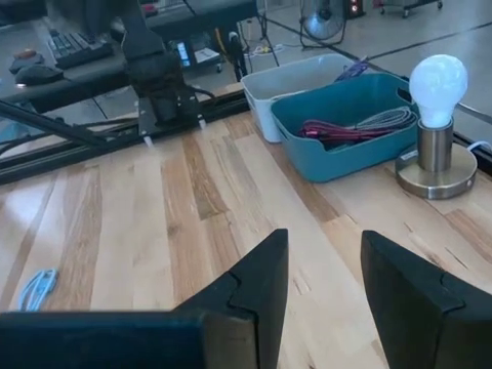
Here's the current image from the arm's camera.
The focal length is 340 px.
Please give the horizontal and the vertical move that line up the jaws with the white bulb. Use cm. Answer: right 13.7 and up 4.2
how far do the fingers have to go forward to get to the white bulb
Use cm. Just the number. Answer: 26.1
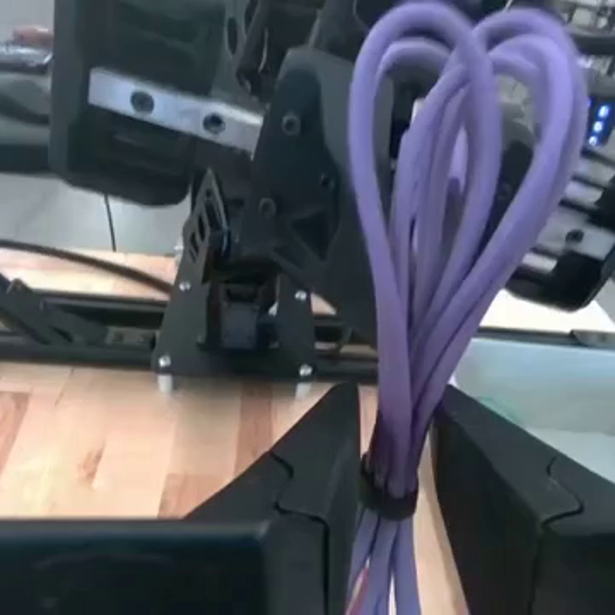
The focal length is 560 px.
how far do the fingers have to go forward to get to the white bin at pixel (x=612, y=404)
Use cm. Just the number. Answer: 28.4
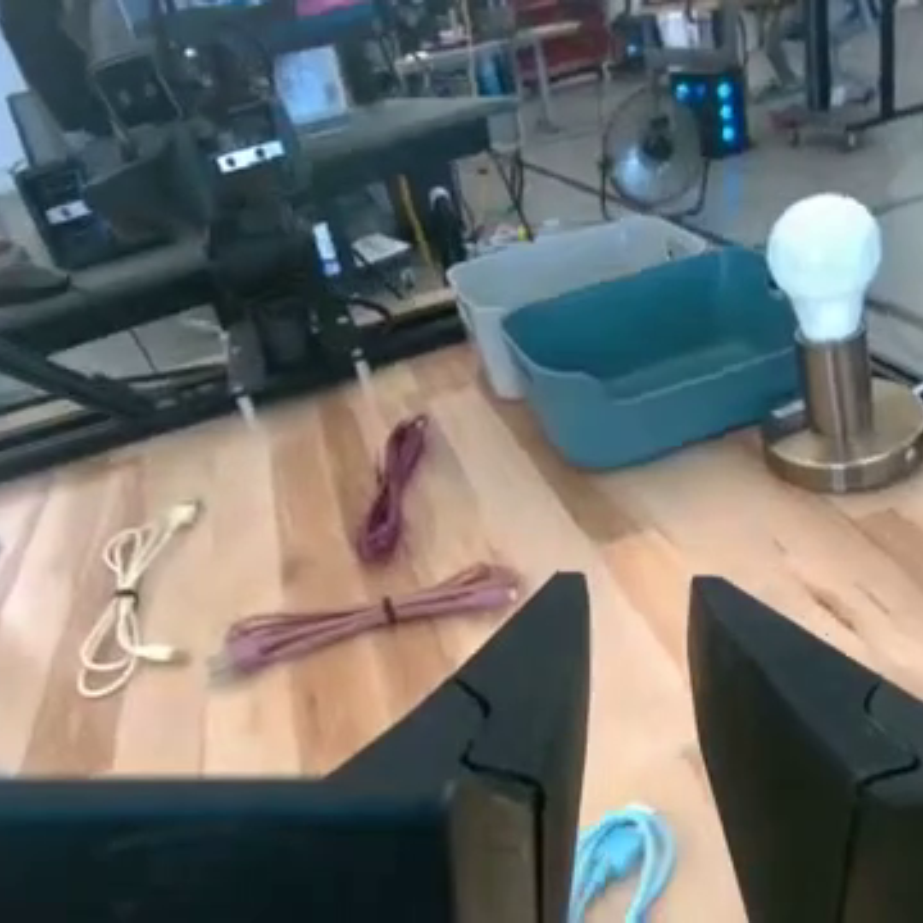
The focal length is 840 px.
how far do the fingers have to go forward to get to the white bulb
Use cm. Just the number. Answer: 34.4
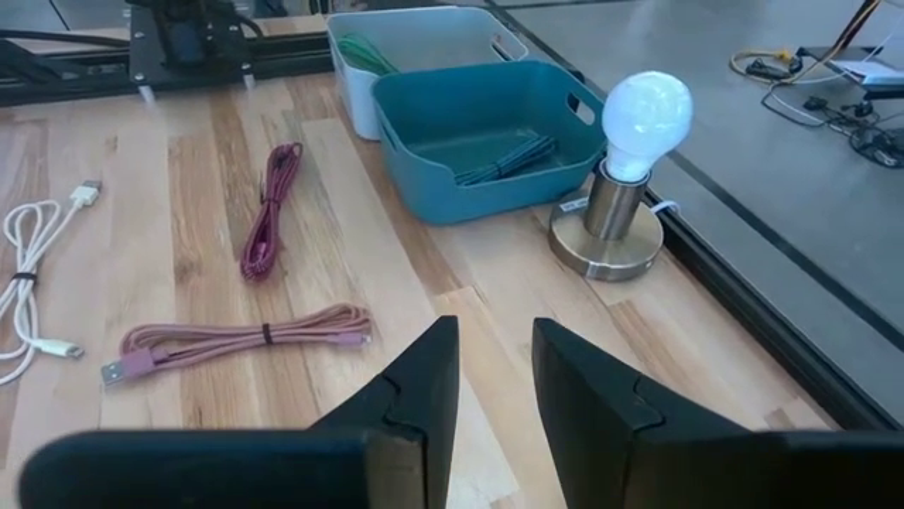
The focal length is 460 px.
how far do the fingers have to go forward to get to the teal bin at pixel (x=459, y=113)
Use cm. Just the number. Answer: 39.9
